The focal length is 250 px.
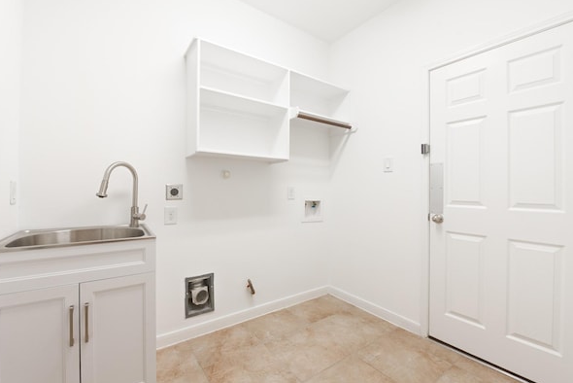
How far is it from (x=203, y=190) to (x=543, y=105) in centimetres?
221

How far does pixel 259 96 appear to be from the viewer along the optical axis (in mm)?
2217

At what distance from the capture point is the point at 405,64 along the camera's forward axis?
2.09 meters

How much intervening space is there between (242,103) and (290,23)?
116 cm

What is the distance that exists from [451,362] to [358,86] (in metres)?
2.29

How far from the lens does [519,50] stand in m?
1.53

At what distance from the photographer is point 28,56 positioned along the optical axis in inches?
54.6

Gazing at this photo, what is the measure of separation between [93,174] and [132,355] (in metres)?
1.07

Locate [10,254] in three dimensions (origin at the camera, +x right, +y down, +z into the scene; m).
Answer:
(-1.10, 0.25, 0.98)

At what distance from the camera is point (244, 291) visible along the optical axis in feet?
7.13

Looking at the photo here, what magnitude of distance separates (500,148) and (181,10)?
7.86 ft

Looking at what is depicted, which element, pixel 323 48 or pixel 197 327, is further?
pixel 323 48

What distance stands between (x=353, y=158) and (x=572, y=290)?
64.8 inches

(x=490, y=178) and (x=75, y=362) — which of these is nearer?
(x=75, y=362)

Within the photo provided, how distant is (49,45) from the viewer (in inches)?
56.5

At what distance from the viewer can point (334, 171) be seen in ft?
8.85

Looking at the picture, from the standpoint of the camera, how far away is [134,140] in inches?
66.3

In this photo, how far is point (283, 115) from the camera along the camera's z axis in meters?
2.09

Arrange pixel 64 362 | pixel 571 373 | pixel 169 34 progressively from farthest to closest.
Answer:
pixel 169 34 > pixel 571 373 > pixel 64 362

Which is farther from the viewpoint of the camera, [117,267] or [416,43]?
[416,43]

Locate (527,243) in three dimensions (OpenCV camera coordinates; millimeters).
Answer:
(1419, 304, 1531)

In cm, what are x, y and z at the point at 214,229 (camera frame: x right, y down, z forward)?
(-58, 30, 202)

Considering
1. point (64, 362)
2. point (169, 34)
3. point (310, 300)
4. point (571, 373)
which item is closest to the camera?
point (64, 362)
